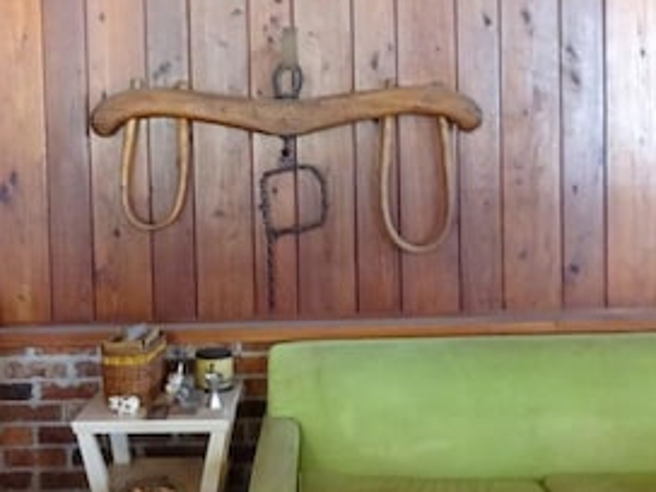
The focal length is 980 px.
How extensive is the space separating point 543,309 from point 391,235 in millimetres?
538

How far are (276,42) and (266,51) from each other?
41 mm

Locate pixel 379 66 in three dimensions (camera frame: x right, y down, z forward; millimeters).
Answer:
(155, -541, 2918)

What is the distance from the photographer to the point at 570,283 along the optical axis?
3.04 metres

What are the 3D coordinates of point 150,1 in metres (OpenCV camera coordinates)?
(-0.53, -0.73, 2.87)

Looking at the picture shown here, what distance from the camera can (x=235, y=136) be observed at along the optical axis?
2.92 meters

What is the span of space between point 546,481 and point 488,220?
2.55 ft

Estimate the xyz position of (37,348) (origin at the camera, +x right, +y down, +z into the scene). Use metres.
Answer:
(-0.86, 0.30, 2.92)

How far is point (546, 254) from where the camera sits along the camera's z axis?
3.02 meters

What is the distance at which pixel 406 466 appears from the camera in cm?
271

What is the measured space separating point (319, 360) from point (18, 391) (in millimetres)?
925

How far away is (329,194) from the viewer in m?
2.96

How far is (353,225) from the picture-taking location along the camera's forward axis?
2.99 m

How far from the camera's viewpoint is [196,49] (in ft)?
9.49

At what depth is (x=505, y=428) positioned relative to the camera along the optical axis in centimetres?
273

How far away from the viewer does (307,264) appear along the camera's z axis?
3.00m

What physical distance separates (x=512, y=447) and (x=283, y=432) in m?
0.63

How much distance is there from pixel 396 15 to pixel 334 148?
0.44 meters
